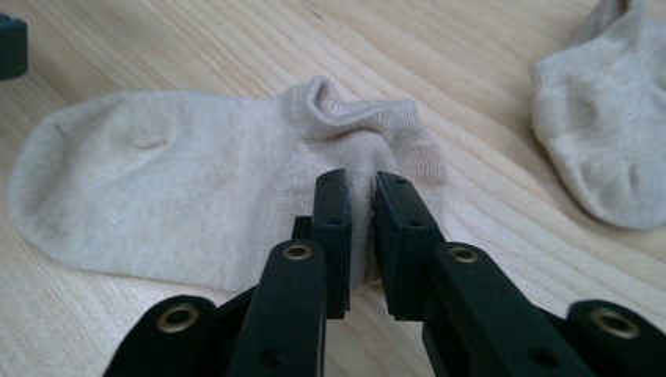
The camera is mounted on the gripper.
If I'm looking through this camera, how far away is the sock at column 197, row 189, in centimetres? It's about 12.9 centimetres away.
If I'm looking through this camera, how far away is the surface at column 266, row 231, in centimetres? It's about 10.5 centimetres away.
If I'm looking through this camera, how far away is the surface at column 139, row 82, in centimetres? It's about 15.4 centimetres away.
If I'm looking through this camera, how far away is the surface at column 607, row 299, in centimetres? It's about 11.6 centimetres away.
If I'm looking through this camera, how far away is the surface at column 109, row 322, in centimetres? It's about 11.3 centimetres away.
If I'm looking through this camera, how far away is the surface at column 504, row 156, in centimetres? It's about 14.0 centimetres away.
